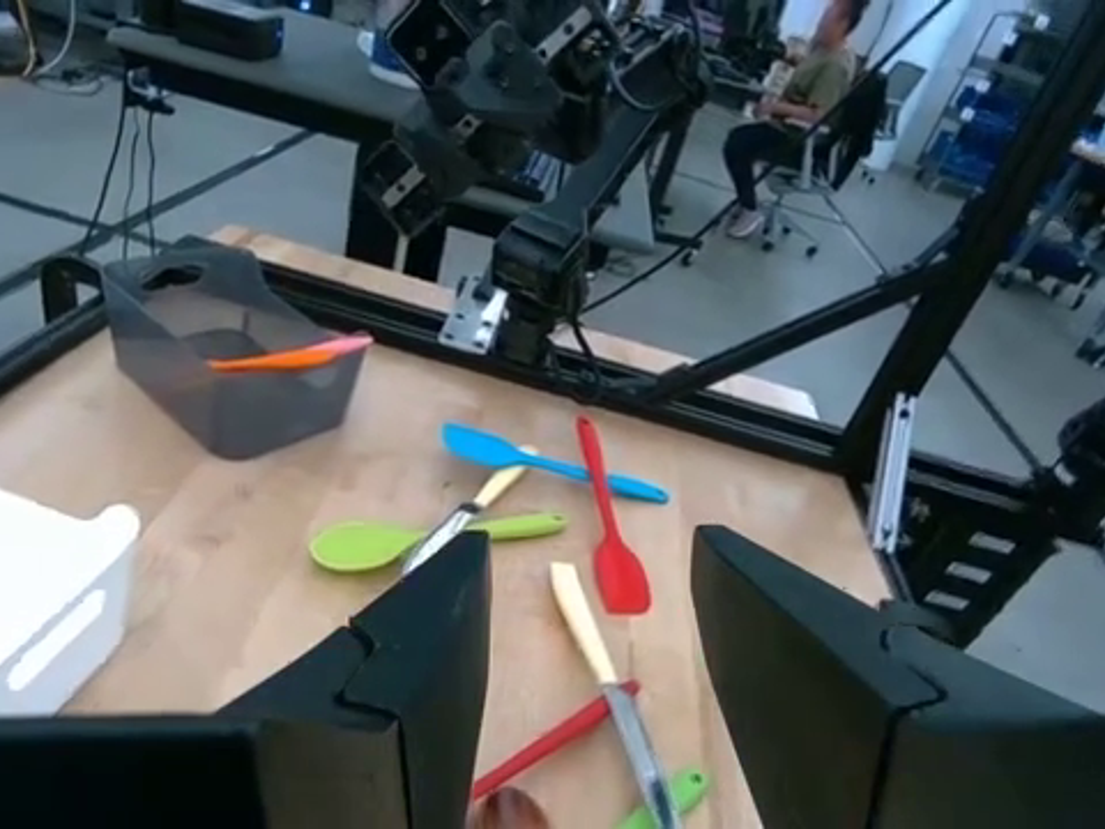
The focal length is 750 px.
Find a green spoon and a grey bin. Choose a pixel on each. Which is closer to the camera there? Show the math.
Green spoon: pixel (360, 544), depth ≈ 50.5 cm
Grey bin: pixel (196, 312), depth ≈ 68.2 cm
Compare the depths: 50.5 < 68.2
Closer to the camera: green spoon
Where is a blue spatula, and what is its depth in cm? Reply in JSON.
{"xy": [473, 445], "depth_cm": 60.9}
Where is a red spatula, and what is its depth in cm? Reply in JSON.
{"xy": [620, 576], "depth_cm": 55.6}
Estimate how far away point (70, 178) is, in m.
3.10
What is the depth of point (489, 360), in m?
0.76
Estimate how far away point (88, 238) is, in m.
2.73
